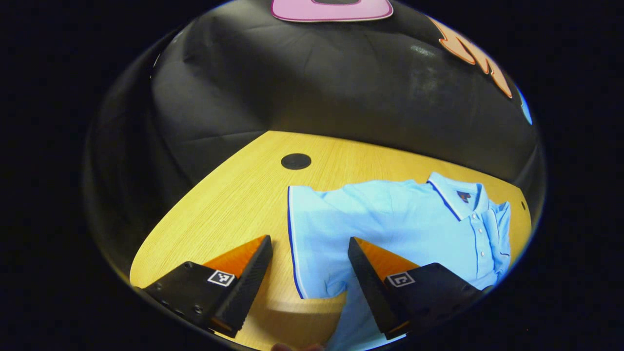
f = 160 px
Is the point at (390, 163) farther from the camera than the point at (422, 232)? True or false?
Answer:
true
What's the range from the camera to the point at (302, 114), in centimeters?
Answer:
31.2 cm
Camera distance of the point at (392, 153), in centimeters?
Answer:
29.6 cm
